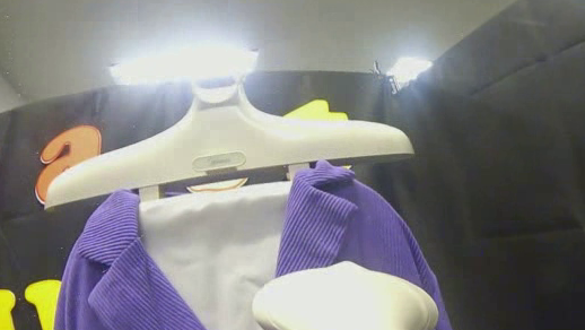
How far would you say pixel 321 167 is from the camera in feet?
1.10

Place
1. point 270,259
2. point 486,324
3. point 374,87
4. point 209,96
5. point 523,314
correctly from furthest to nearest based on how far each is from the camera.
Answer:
point 374,87 → point 486,324 → point 523,314 → point 209,96 → point 270,259

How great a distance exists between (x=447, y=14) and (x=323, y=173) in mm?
2541

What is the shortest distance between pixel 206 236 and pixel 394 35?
2.71 meters

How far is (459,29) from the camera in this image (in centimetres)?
247.9

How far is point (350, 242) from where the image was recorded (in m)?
0.29

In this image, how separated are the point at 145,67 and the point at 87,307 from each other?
8.895 feet

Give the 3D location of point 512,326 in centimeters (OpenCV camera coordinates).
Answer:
(45.5, 37.0, 60.0)

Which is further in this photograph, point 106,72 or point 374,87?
point 106,72

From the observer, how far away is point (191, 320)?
0.845 ft

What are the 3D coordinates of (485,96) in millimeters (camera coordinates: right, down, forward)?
(429, -209, 779)

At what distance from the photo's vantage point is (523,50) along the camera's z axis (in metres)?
0.66

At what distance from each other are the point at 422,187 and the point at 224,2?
1.83m

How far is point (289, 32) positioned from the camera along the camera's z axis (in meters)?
2.48

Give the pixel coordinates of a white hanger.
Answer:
(226, 146)

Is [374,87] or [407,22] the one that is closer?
[374,87]

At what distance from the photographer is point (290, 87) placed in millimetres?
1220

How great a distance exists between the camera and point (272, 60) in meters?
2.85
